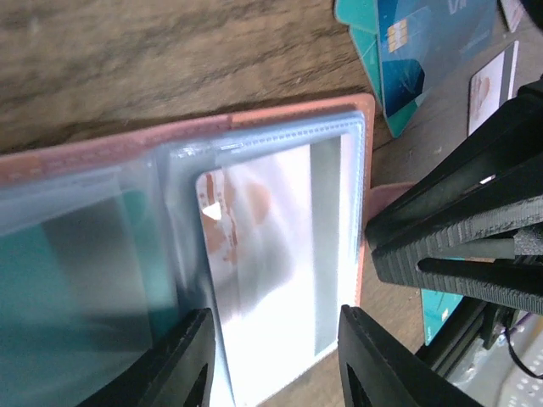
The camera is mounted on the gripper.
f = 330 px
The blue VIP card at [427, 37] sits one hundred twenty millimetres from the gripper's fingertips.
